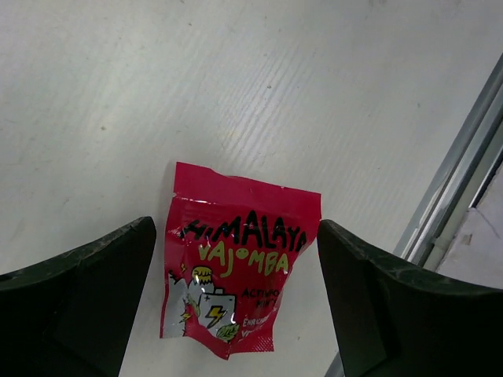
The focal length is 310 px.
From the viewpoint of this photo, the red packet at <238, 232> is 160 millimeters away.
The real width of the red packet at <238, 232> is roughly 70 millimeters.
